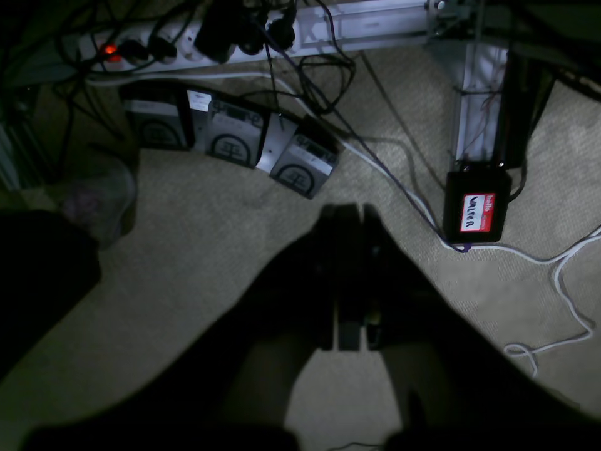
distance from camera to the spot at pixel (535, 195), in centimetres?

56.6 cm

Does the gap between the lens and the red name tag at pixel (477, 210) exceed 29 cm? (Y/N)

Y

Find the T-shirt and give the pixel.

not in this picture

